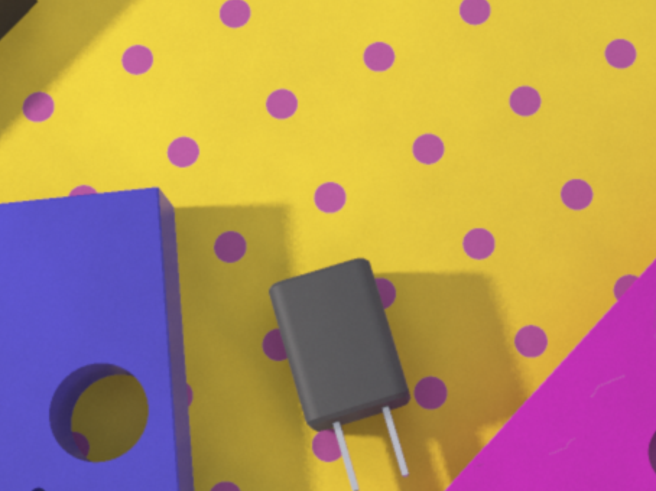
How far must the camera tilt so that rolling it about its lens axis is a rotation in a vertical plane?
roughly 76 deg

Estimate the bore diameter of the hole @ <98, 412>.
roughly 2.4 cm

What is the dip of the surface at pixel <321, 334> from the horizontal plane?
roughly 0 deg

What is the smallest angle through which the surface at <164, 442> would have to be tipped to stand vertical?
roughly 90 deg

